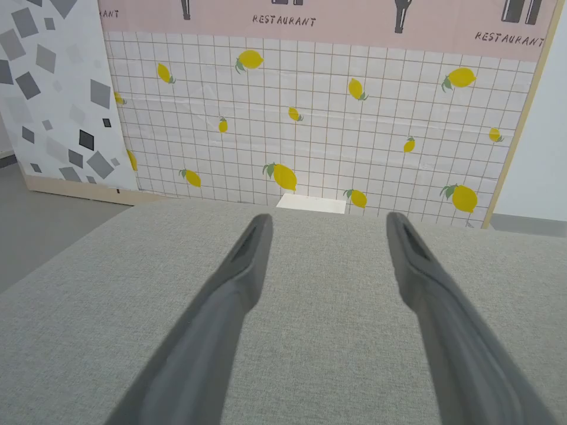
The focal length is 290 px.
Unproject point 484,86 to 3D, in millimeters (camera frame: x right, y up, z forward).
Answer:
(499, 317, 661)

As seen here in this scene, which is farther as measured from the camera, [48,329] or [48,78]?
[48,78]

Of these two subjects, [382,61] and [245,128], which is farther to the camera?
[245,128]

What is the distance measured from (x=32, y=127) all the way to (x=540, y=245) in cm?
143.4

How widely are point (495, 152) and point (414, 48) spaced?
0.355 meters

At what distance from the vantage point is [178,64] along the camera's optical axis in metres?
0.832

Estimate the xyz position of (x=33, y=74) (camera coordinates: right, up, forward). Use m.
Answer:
(-0.779, 0.433, 0.947)

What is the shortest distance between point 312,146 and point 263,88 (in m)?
0.211

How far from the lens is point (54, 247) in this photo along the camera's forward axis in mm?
918

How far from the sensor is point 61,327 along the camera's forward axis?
0.271 meters

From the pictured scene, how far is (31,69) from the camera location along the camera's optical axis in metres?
0.941

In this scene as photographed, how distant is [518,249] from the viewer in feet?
1.146

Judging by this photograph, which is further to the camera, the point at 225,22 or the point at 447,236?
the point at 225,22

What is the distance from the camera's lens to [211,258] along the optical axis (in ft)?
1.136

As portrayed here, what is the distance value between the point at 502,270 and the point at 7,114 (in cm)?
146.1

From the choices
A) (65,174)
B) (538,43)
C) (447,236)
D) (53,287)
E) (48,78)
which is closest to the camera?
(53,287)

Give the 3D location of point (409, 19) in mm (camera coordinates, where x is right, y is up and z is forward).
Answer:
(296, 463, 644)

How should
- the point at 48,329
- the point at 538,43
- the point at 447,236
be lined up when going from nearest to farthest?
1. the point at 48,329
2. the point at 447,236
3. the point at 538,43

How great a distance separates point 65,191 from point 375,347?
1.299 metres

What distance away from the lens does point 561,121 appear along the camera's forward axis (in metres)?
0.779

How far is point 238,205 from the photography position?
1.545 feet

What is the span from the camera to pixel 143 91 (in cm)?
89.5

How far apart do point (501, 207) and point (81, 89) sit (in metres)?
1.434
